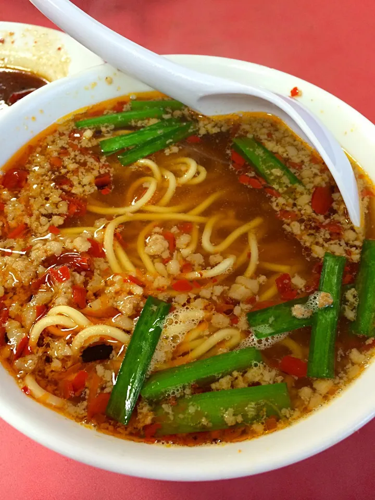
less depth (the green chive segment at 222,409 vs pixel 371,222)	the green chive segment at 222,409
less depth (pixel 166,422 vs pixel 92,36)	pixel 166,422
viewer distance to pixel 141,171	26.4 centimeters
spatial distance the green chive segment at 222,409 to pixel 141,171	12.5 centimeters
